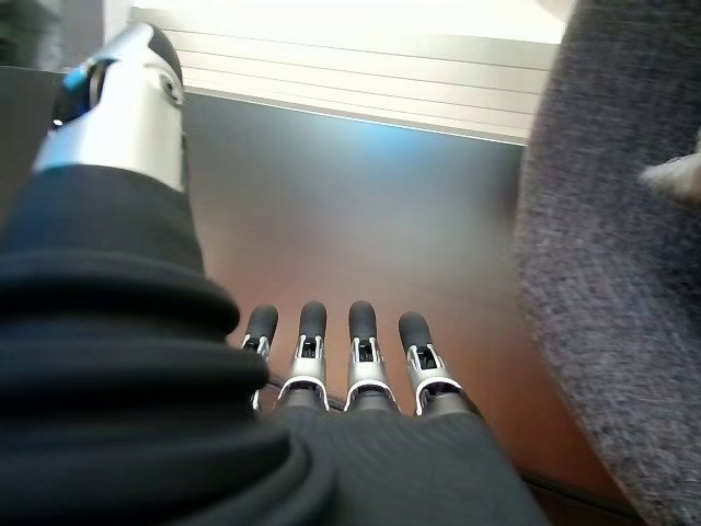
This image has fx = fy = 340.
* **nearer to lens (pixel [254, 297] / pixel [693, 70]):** pixel [693, 70]
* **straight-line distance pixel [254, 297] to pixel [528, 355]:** 74 cm
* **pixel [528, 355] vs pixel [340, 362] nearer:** pixel [528, 355]
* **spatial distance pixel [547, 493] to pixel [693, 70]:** 85 cm
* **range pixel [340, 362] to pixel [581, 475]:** 59 cm
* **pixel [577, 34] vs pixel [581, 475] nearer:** pixel [577, 34]
